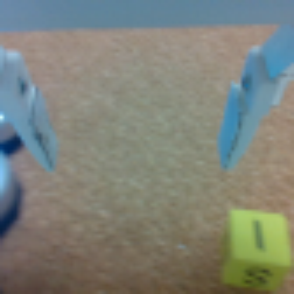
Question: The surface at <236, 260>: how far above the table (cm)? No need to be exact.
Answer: ~2 cm.

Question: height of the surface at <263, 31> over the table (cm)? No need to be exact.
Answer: ~0 cm.

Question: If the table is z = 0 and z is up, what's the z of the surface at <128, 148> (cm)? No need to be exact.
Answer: ~0 cm.

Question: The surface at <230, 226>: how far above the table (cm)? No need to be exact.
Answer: ~2 cm.

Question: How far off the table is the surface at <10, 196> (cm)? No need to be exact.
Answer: ~2 cm.

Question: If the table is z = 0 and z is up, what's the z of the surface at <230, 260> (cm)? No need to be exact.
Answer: ~2 cm.

